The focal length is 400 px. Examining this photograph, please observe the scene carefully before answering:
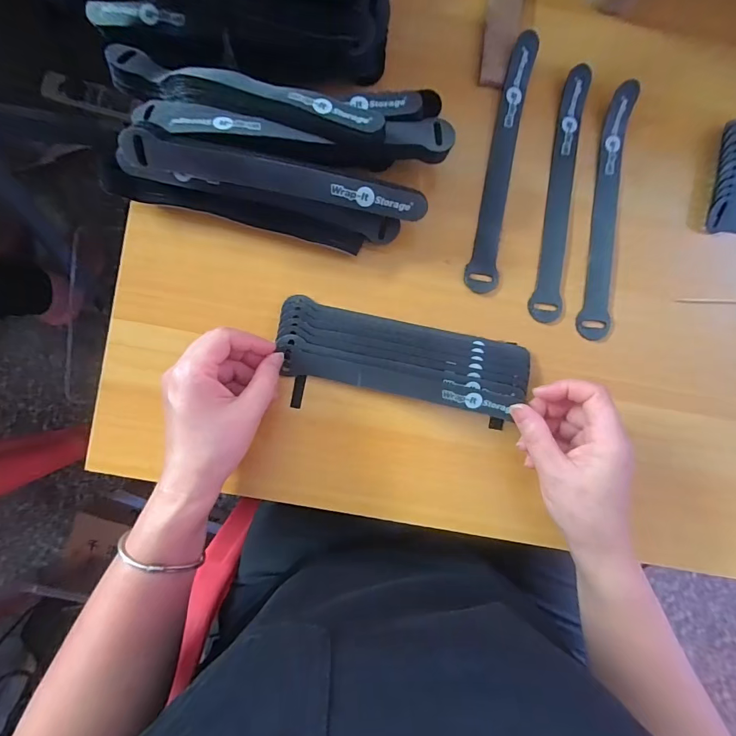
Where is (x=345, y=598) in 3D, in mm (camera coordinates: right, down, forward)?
(-14, 140, 246)

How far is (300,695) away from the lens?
0.17m

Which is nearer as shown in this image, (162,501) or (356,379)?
(162,501)

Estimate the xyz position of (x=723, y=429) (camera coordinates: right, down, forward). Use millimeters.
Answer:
(308, 53, 349)

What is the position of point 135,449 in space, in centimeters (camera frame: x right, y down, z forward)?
(-18.6, 6.5, 32.4)

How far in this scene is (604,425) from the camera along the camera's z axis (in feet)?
0.88

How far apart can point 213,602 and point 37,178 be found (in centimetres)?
72.2

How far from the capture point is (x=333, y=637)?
0.654 ft

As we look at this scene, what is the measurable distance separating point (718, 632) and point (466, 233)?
3.963 feet

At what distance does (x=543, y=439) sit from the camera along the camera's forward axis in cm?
28.4

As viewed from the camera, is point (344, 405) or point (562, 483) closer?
point (562, 483)

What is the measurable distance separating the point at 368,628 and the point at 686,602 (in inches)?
43.51

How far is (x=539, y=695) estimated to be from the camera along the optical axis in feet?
0.62

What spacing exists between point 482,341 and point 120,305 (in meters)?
0.29

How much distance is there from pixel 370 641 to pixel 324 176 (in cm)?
28.3

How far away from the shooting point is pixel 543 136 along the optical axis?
0.34 meters

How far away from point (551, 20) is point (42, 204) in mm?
776

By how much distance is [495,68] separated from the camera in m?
0.34

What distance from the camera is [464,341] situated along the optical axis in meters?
0.33

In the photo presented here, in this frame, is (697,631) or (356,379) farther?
(697,631)

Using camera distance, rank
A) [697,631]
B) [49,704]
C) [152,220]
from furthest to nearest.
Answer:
[697,631] > [152,220] > [49,704]

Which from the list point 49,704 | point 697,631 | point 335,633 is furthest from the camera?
point 697,631

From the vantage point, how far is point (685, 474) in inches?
13.98
